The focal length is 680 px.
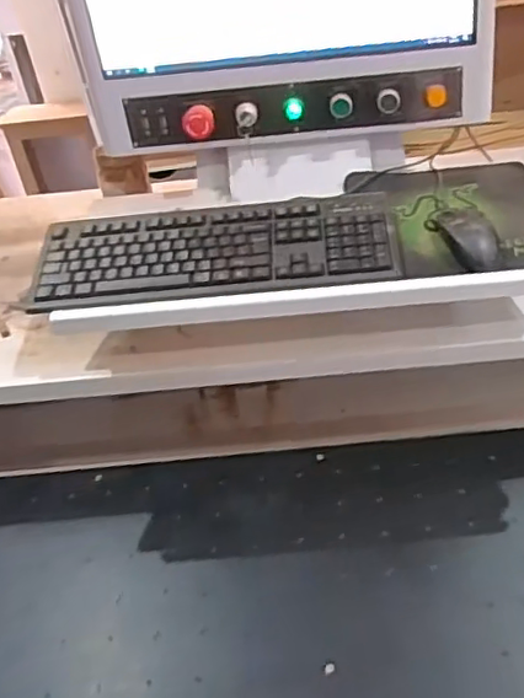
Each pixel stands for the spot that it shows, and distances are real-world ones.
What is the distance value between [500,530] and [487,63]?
0.574 meters

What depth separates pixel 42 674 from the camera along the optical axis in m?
0.742

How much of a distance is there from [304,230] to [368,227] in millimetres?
79

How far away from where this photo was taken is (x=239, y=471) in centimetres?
92.2

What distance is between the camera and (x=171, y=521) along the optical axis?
879mm

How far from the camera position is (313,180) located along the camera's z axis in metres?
0.928

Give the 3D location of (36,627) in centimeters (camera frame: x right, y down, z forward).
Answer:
(-23.8, 29.4, 79.1)

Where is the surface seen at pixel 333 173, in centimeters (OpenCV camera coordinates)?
(10.0, -24.3, 92.5)

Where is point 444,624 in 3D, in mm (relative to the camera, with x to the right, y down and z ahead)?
(184, 274, 707)

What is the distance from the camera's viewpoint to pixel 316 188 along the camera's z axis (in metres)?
0.934

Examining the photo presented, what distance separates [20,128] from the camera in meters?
2.104

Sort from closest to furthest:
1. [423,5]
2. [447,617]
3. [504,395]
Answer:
[447,617] < [423,5] < [504,395]

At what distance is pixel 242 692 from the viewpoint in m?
0.703

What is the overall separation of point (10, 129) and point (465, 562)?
189.4 cm

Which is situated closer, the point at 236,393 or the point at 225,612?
the point at 225,612

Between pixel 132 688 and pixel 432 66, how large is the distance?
777 millimetres

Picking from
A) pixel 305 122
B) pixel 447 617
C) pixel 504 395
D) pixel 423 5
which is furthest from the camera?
pixel 504 395

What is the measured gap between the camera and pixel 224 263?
810mm

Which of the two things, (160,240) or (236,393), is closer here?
(160,240)

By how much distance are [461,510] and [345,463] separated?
15.7 centimetres

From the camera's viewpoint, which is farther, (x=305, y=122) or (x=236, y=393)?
(x=236, y=393)

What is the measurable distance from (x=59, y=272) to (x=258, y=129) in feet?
1.037

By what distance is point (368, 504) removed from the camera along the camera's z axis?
32.62 inches
